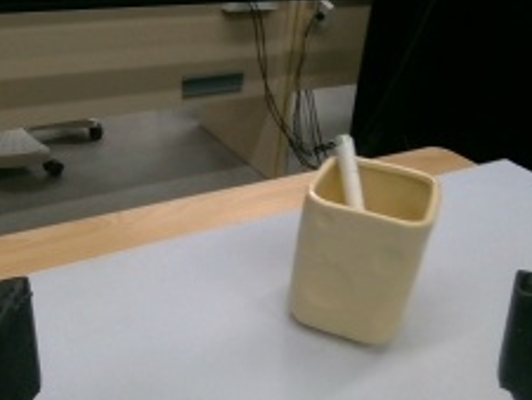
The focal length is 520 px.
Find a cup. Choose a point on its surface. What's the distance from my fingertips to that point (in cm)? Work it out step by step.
Where the fingertips would meet: pixel (259, 299), depth ≈ 11.4 cm
Cup: pixel (360, 247), depth ≈ 32.6 cm
Forward = object depth - fingertip depth = 32.6 - 11.4 = 21.2 cm
Right of the fingertips ≈ 8.2 cm
Down from the fingertips ≈ -1.9 cm
Distance = √(forward² + right² + down²) = √(21.2² + 8.2² + (-1.9)²) = 22.8 cm
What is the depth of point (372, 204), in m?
0.388
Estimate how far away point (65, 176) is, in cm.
186.7
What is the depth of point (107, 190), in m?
1.799
